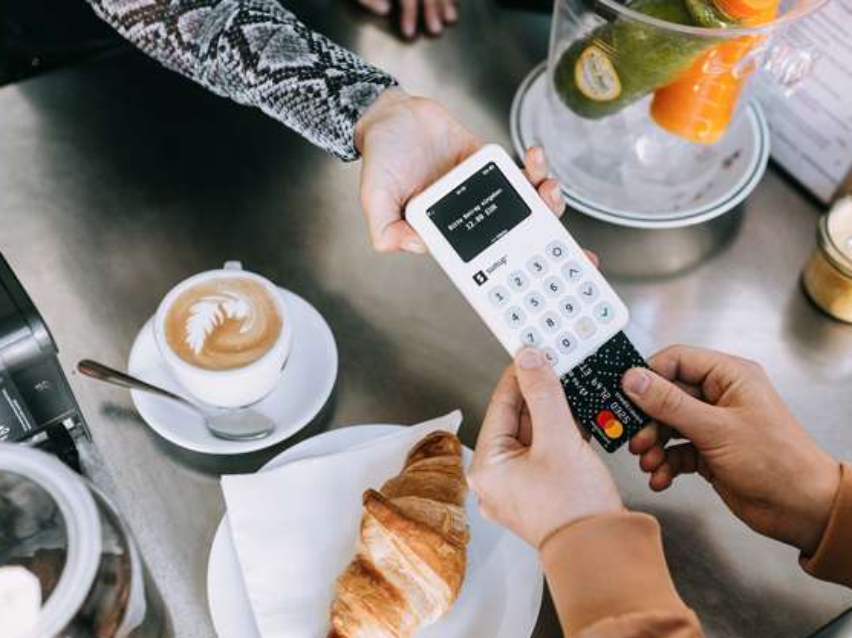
1. Estimate the camera's range to the spot at <37, 531>. A rough figure will do.
703 millimeters.
2. Compute the depth of the cappuccino cup in camera coordinates. A rough figure will do.
Roughly 865 millimeters from the viewpoint.
3. Depth estimate for the croissant, please. A rough figure will do.
Somewhere near 815 millimeters.
4. What's the depth to the white paper napkin? A rough figure will do.
860 millimeters, roughly.
5. Checking: how far is the croissant at <398, 563> from the white paper napkin at <306, 545>? A rough figure will do.
About 75 millimeters.
6. depth of the spot at <429, 45>
A rough figure will do.
1121 millimeters or so.
